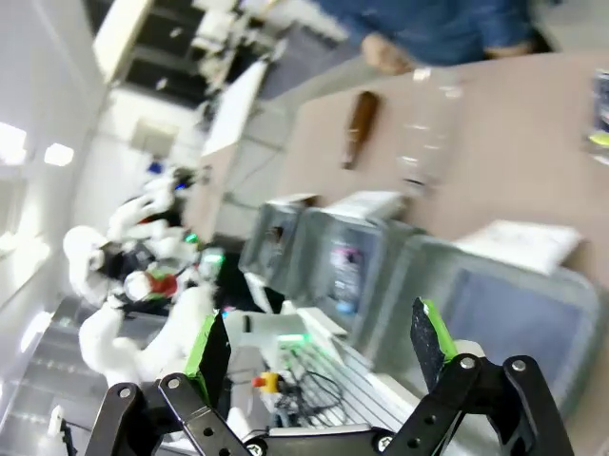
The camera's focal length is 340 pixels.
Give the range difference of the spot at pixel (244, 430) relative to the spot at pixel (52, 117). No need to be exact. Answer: -1.9 m.
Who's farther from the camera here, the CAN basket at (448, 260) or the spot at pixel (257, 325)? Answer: The spot at pixel (257, 325).
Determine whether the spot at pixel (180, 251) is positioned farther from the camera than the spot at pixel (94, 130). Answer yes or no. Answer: No.
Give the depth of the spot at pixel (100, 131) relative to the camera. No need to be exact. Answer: 4.8 m.
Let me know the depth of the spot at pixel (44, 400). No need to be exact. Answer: 2.6 m.
